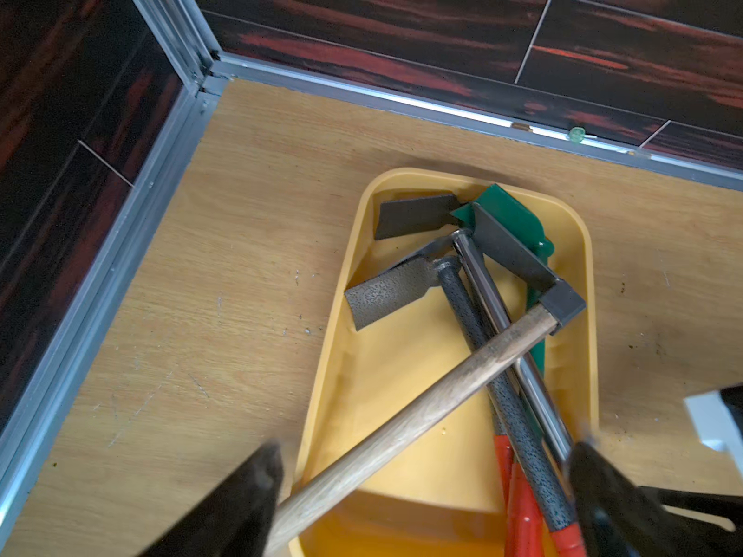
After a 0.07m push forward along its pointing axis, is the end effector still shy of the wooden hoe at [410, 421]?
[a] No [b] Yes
b
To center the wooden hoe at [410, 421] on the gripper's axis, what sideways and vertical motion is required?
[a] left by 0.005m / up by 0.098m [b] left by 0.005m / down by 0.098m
b
